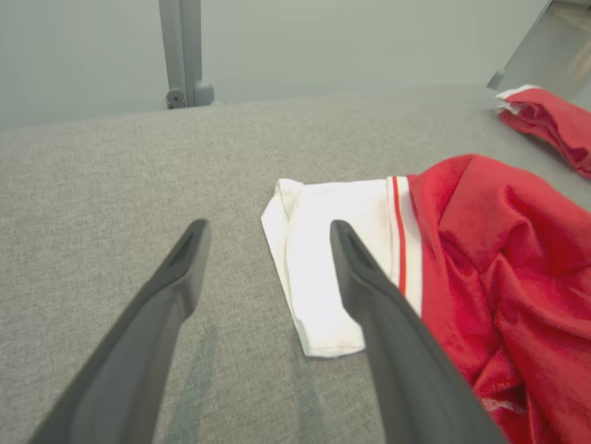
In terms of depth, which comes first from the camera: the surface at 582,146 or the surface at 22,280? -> the surface at 22,280
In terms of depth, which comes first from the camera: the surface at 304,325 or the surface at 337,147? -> the surface at 304,325
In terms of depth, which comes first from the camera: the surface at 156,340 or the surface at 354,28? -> the surface at 156,340
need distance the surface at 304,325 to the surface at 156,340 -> 4 in
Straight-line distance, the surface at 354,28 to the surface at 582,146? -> 18 in
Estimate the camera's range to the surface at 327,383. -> 6 in
